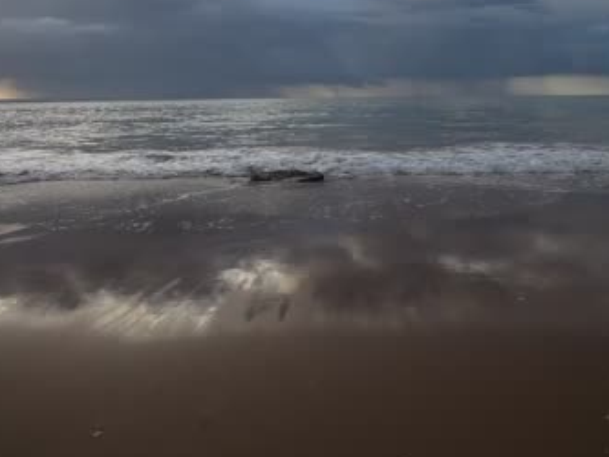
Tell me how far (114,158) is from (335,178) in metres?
11.4

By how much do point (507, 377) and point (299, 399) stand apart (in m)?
1.90

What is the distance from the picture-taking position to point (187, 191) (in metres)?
16.0

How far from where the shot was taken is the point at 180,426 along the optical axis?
4.29m

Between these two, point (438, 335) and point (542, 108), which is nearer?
point (438, 335)

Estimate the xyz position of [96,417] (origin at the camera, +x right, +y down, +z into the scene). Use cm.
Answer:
(-167, 154, 451)

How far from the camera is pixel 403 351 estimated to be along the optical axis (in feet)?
17.3

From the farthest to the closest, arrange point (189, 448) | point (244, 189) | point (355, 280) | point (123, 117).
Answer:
point (123, 117) > point (244, 189) > point (355, 280) > point (189, 448)

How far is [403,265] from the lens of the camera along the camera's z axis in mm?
7991

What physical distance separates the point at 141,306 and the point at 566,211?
923 centimetres

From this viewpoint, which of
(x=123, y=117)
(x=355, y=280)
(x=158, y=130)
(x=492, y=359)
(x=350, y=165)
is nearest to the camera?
(x=492, y=359)

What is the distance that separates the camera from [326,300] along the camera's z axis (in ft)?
22.2

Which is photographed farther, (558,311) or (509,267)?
(509,267)

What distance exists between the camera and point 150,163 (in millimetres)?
22457

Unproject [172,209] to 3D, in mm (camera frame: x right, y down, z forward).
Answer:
(-3084, -437, 13299)

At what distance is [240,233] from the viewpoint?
10.7 meters

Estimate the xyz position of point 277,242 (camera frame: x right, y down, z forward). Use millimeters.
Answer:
(-464, 258, 9821)

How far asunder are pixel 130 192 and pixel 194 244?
6803 mm

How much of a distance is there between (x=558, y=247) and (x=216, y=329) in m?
5.89

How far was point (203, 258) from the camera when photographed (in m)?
8.89

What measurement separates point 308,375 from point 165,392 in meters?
1.25

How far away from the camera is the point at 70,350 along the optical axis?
5752 millimetres

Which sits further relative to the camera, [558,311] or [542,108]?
[542,108]
